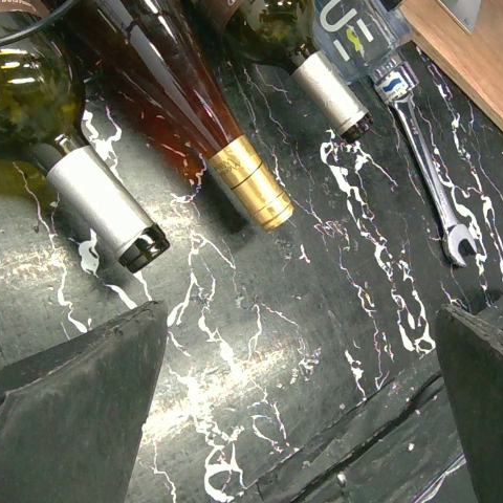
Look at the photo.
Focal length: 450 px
Going sideways from the left border of the picture to the wrench at x=396, y=81, would the path cross the wine bottle at x=1, y=96's horizontal position? Return JSON.
Answer: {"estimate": "yes"}
Suppose someone rolled the wrench at x=396, y=81 directly at the wine bottle at x=1, y=96. Would it head toward the left or right of the photo? Return JSON.
Answer: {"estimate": "left"}
For a time-of-flight sensor at the lens, would the wrench at x=396, y=81 or the wine bottle at x=1, y=96 return its echo later? Answer the wine bottle at x=1, y=96 or the wrench at x=396, y=81. Return JSON.
Answer: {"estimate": "the wrench"}
With depth measured from the camera, does `depth(the wrench at x=396, y=81) > depth(the wine bottle at x=1, y=96)` hold? Return JSON.
Answer: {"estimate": "yes"}
